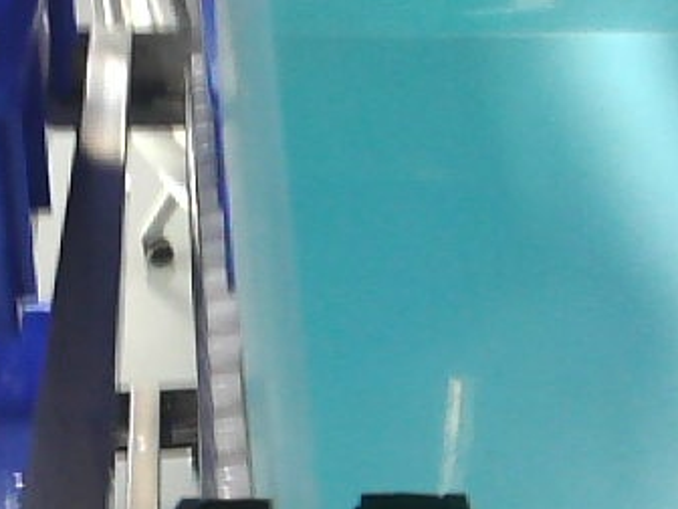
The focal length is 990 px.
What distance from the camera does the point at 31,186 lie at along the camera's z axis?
62.8 centimetres

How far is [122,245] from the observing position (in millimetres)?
636

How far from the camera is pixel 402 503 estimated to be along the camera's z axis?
0.111m

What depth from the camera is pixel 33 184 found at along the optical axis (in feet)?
2.066

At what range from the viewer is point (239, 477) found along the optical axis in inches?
20.41

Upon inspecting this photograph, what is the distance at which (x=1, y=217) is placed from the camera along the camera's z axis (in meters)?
0.540

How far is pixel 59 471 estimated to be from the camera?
1.556 ft

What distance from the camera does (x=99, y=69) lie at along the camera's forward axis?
2.811 feet

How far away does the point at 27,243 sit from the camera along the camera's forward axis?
0.568m
